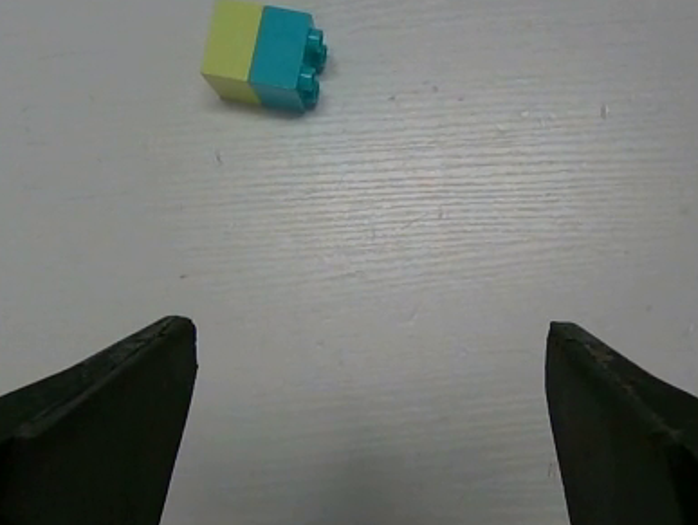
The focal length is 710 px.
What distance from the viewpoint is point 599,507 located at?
0.107 meters

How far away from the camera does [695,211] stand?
291mm

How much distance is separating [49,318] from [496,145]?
204 millimetres

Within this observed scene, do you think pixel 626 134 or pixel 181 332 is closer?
pixel 181 332

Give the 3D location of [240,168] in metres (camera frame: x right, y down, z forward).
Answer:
(-0.046, -0.040, 0.307)

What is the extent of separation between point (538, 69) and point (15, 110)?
0.229m

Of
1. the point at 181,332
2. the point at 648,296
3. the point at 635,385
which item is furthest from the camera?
the point at 648,296

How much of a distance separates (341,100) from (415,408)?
0.442ft

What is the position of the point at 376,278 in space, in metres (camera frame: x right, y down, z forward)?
(0.012, 0.007, 0.299)

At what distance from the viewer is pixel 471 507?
28.9 centimetres

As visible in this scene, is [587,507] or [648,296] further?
[648,296]

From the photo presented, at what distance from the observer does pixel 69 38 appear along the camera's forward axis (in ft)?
1.040

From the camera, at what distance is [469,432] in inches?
11.46

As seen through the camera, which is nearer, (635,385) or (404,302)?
(635,385)

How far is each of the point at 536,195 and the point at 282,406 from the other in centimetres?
13.9

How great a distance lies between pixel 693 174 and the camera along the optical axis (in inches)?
11.52

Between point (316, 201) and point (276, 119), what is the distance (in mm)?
40

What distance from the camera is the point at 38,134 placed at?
31.4 centimetres

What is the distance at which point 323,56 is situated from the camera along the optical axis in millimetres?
298

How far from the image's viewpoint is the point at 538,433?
28.9cm

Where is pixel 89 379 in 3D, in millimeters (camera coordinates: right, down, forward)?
(-39, 17, 108)

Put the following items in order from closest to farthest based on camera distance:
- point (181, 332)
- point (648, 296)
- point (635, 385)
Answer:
point (635, 385) < point (181, 332) < point (648, 296)

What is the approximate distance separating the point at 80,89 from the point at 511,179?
191mm
